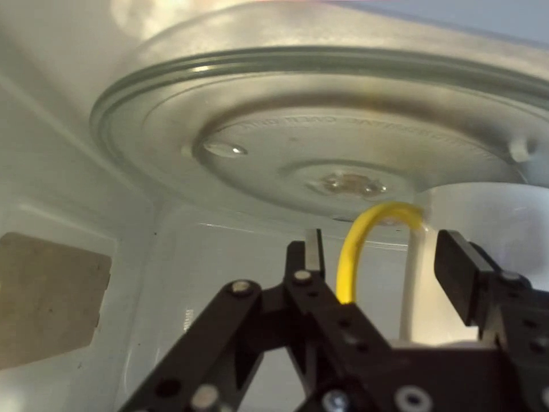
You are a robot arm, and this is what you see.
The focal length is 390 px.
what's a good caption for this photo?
a black gripper reaches toward a white mug with a yellow handle near a round glass turntable.
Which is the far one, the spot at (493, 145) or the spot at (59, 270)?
the spot at (59, 270)
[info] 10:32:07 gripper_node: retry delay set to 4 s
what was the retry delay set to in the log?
4 s
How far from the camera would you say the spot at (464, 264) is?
about 0.141 m
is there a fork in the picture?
no, there's no fork to be seen.
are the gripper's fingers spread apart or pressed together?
the fingers are spread apart.
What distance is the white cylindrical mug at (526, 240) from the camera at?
about 0.161 m
